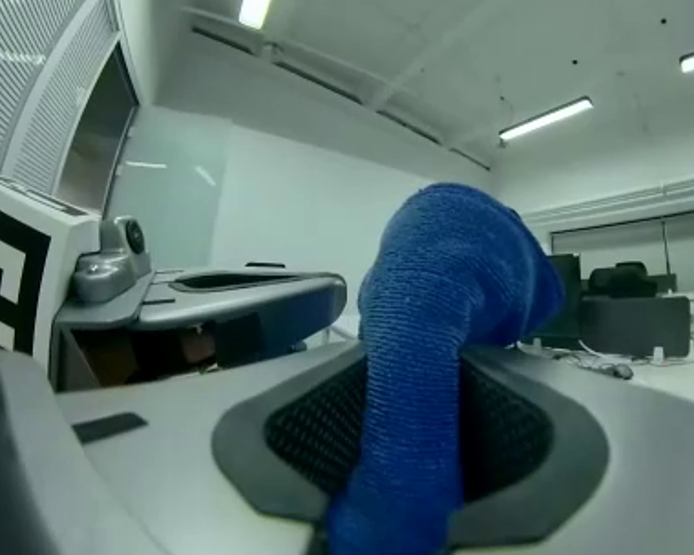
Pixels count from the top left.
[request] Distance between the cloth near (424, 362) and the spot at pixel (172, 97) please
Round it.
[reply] 342 cm.
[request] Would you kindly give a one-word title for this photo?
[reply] Workspace
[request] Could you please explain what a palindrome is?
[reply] A palindrome is a word or phrase that reads the same forwards and backwards, such as "level".
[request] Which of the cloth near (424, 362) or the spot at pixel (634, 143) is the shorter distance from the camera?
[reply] The cloth near (424, 362).
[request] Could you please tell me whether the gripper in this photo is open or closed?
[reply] It's hard to tell
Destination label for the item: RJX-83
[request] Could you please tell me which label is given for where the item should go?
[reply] The item should go to the place labeled RJX-83.
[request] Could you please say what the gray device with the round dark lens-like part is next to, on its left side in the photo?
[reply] It is next to a white panel with a bold black pattern on it.
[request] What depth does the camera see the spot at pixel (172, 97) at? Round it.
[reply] 232 cm.
